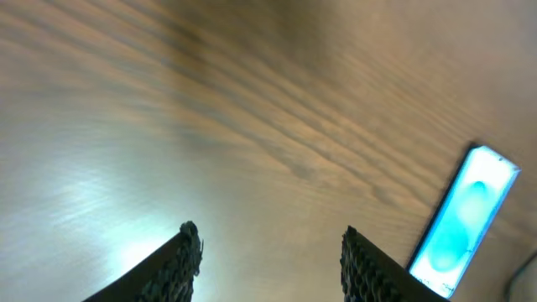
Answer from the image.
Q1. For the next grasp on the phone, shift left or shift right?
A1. right

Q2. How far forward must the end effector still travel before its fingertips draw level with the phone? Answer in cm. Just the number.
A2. 17.0

